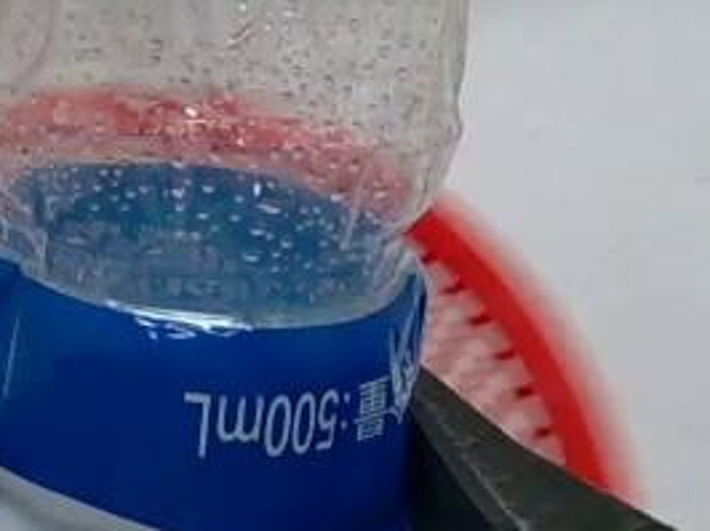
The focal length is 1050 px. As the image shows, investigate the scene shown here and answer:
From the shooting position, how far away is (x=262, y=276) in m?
0.108

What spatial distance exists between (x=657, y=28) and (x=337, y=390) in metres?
0.599

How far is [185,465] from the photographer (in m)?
0.099

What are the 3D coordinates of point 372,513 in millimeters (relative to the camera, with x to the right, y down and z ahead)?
(2, 27, 114)

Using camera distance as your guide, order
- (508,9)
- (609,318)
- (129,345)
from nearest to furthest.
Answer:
(129,345) → (609,318) → (508,9)

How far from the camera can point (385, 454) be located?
11.5cm

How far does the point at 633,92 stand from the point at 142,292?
56.4 cm

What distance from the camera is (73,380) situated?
0.097 meters

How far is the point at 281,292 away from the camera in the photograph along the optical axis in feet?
0.350

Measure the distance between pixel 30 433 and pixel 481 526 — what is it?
0.043m

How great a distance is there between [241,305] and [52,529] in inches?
1.14

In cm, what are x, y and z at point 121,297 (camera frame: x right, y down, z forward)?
(-2.3, 0.3, 9.9)

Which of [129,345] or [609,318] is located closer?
[129,345]

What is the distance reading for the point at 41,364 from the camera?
3.86 inches

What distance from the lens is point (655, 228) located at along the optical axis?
0.578 m

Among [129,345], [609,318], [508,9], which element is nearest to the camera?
[129,345]

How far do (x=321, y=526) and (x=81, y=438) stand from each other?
0.027 m

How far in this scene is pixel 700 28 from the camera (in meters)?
0.660

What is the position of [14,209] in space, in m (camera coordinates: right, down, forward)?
(-0.036, -0.006, 0.108)

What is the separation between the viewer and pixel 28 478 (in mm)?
100

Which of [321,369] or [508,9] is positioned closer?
[321,369]
